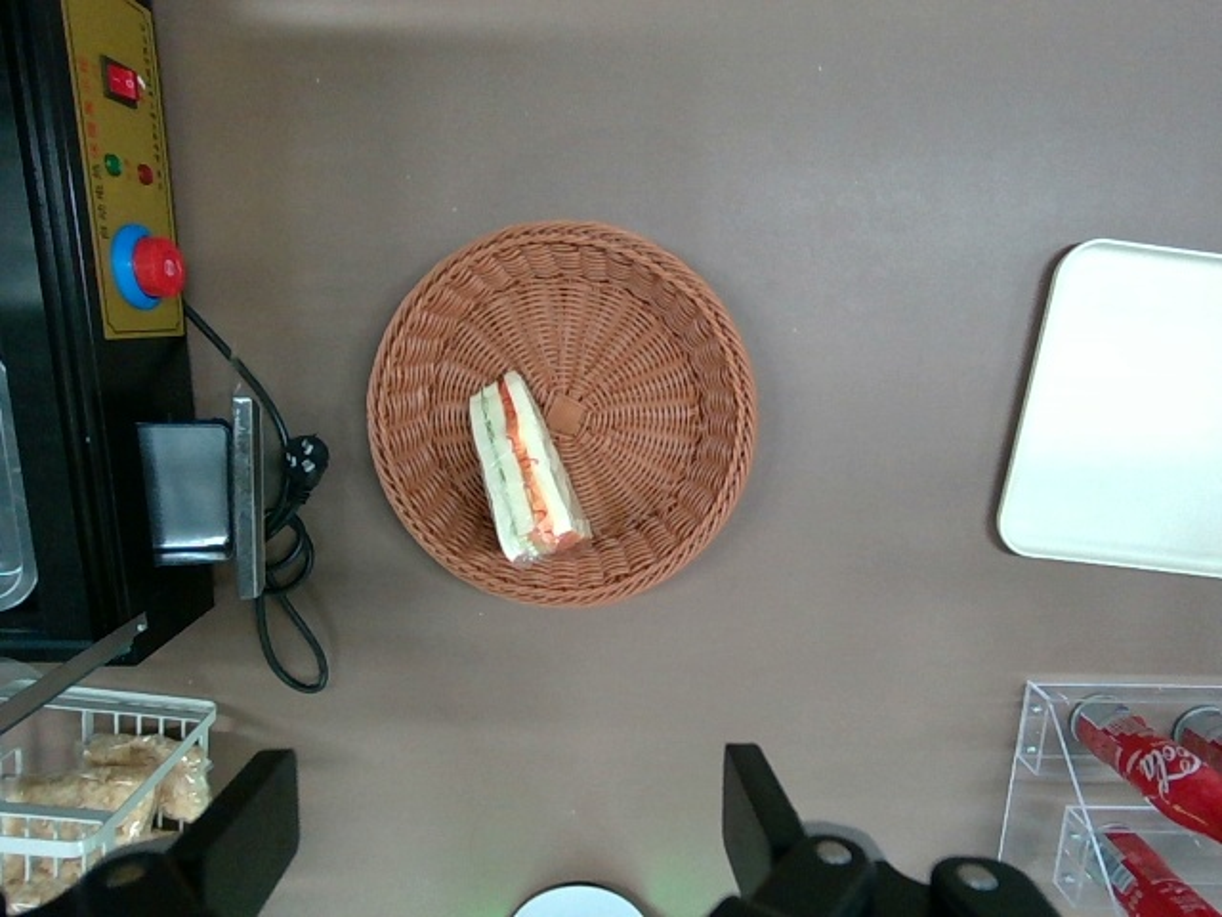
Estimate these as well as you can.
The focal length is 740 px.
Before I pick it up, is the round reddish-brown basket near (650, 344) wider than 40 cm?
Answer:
no
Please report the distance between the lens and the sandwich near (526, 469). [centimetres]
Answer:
52.5 cm
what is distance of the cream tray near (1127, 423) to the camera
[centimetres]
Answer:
61.6 cm
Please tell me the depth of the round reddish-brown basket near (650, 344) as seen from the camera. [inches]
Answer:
22.9 in
